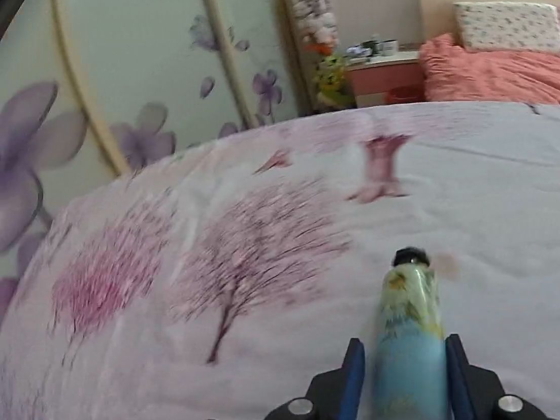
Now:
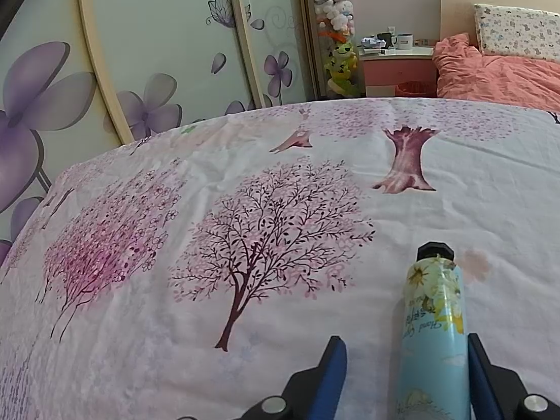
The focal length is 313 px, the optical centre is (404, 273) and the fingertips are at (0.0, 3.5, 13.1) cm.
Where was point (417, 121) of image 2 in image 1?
[392, 128]
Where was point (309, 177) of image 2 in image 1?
[289, 195]
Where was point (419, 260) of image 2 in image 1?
[396, 266]
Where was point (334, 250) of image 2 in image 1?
[311, 263]
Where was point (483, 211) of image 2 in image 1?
[456, 211]
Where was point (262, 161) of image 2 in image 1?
[246, 183]
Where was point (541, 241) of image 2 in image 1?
[516, 235]
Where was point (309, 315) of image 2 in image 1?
[289, 326]
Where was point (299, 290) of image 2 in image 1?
[279, 304]
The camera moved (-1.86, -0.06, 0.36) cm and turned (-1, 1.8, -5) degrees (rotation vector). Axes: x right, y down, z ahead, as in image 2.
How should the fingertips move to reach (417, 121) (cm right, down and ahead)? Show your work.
Same point in image 1: (392, 128)
Lens distortion: significant, but it mostly cancels in the depth
Without the rotation = (392, 128) rotated by (1, -1.8, 5) degrees = (395, 120)
Shift in x = 395 - 417 = -22 px
Pixels from centre = 395 - 404 = -9 px
Depth = (focal length × move right - pixels from centre × move ahead) / shift = (313 × (-1.86) - (-9) × 0.36) / (-22) = (-582.18 - (-3.24)) / (-22) = -578.94 / (-22) = 26.3 cm
Right of the camera ≈ 1.2 cm
Down from the camera ≈ -14.0 cm
From the fingertips = (right, down, depth) - fingertips = (1.2, -14.0, 26.3) - (0.0, 3.5, 13.1) = (1.2, -17.5, 13.2) cm
If I closed now, would that point be between the fingertips? no
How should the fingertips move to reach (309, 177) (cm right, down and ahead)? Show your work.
Same point in image 1: (289, 195)
Lens distortion: too large to triangulate
Estimated depth ≈ 20.4 cm
Right of the camera ≈ -6.6 cm
Down from the camera ≈ -6.7 cm
From the fingertips = (right, down, depth) - fingertips = (-6.6, -6.7, 20.4) - (0.0, 3.5, 13.1) = (-6.6, -10.2, 7.3) cm
If I closed now, would that point be between the fingertips? no
